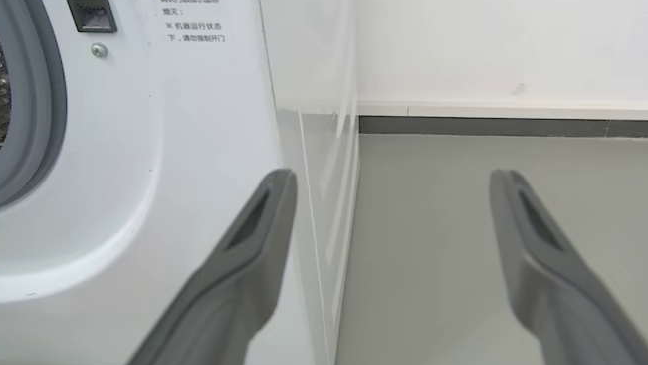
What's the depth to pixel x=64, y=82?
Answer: Somewhere near 0.320 meters.
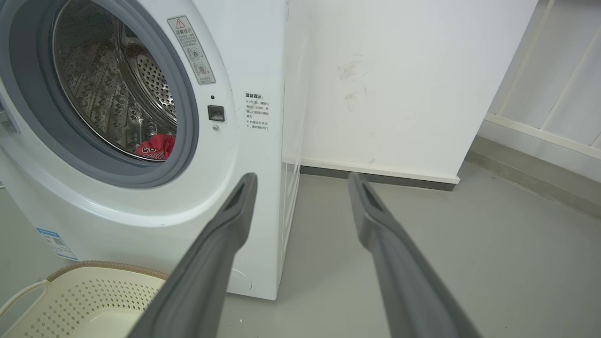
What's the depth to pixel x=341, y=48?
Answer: Somewhere near 0.772 meters.
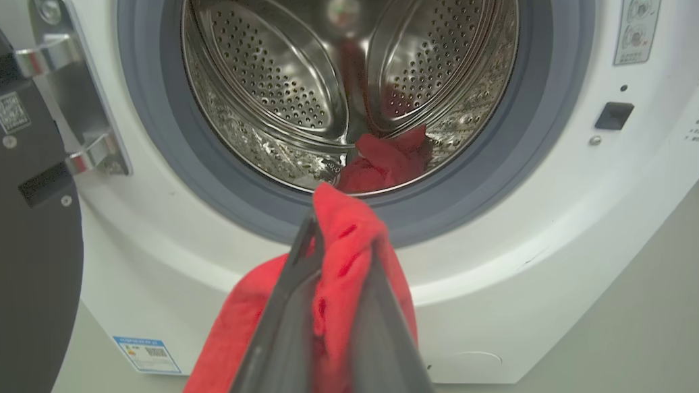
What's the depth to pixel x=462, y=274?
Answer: Somewhere near 0.376 meters.
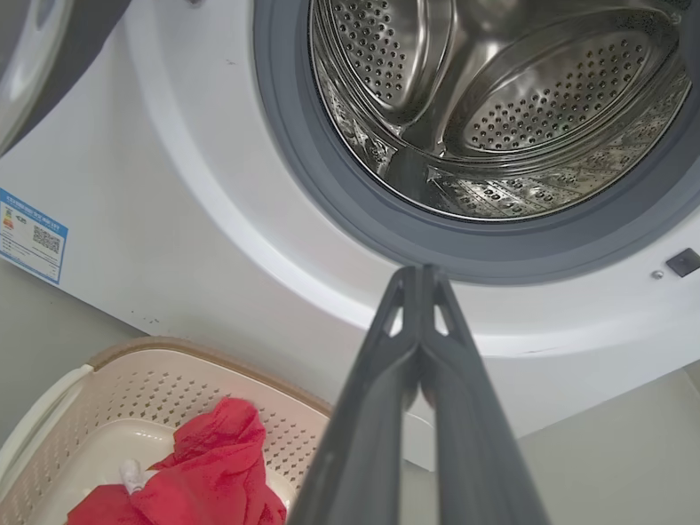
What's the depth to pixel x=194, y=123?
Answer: Somewhere near 0.361 meters.
